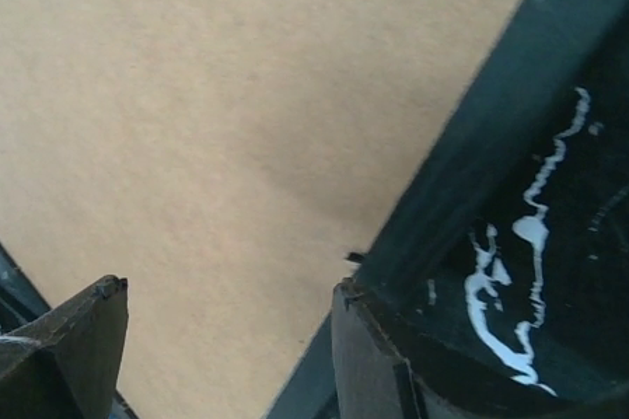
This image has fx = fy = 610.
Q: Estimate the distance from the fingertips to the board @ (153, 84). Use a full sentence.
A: The distance from the fingertips to the board @ (153, 84) is 8.3 cm.
